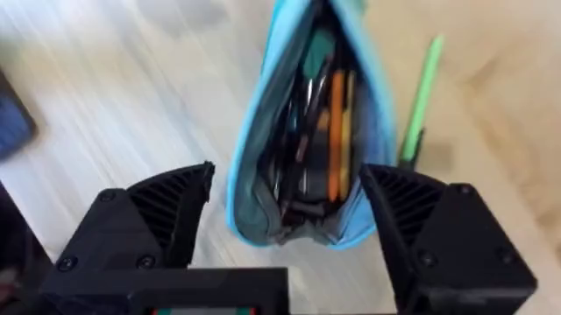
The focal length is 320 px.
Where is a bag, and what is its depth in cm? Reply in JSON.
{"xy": [342, 231], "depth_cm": 28.2}
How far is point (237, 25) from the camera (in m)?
0.32
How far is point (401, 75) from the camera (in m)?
0.31
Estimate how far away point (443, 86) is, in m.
0.30
